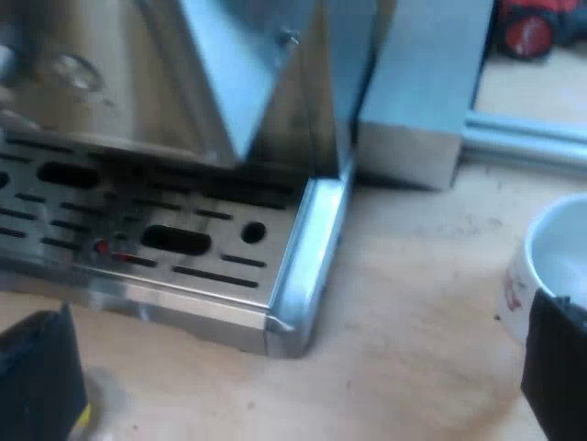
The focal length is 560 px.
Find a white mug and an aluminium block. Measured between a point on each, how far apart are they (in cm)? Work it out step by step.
White mug: pixel (549, 257), depth: about 41.5 cm
Aluminium block: pixel (417, 93), depth: about 42.9 cm
Gap in the image plane: about 15.6 cm
Depth gap = 42.9 - 41.5 = 1.4 cm
Straight-line distance = sqrt(gap in the image plane^2 + depth gap^2) = sqrt(15.6^2 + 1.4^2) = 15.7 cm
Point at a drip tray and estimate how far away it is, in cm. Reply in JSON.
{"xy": [147, 252], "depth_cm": 41.6}
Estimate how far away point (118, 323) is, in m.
0.453
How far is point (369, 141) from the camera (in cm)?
43.8
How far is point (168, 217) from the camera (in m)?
0.429
